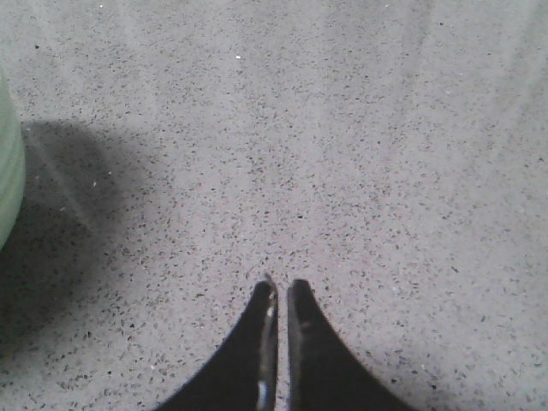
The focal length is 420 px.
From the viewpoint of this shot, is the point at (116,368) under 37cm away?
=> yes
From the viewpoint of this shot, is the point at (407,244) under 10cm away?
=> no
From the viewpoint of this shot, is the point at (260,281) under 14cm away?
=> no
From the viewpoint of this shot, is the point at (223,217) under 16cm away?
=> no
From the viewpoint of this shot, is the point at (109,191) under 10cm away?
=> no
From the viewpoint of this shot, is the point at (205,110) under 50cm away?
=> yes
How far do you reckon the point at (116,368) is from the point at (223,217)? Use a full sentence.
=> The Euclidean distance from the point at (116,368) to the point at (223,217) measures 9.8cm.
